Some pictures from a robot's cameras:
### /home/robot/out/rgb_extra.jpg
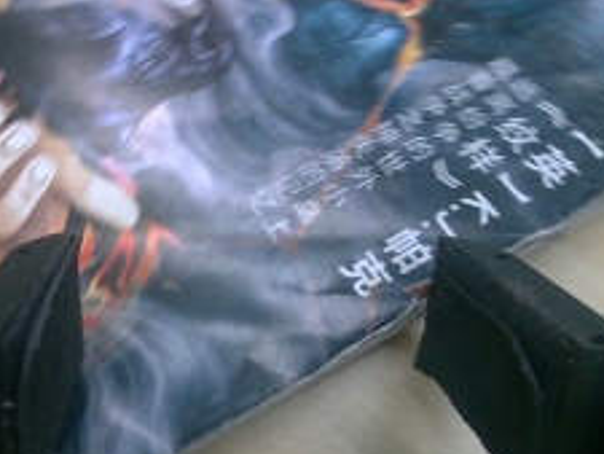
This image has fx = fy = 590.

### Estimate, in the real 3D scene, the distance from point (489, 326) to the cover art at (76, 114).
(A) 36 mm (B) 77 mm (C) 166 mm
(B) 77 mm

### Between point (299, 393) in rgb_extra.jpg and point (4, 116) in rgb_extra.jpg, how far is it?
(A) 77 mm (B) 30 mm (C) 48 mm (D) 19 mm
(A) 77 mm

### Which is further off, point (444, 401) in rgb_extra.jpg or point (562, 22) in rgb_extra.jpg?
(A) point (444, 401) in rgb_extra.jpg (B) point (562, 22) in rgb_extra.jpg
(B) point (562, 22) in rgb_extra.jpg

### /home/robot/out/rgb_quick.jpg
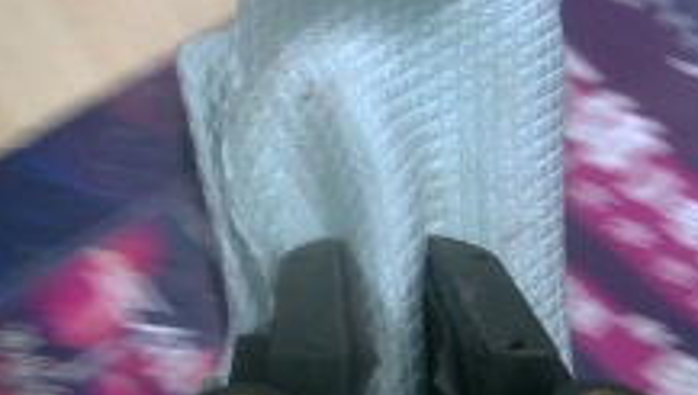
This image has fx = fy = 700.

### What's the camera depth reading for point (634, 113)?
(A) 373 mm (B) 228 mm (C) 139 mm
(C) 139 mm

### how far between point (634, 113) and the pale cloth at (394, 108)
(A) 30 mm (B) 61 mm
(B) 61 mm

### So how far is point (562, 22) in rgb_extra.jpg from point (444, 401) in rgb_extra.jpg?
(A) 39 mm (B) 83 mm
(B) 83 mm

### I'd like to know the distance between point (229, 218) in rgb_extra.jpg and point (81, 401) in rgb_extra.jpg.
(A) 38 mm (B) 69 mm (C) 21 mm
(A) 38 mm

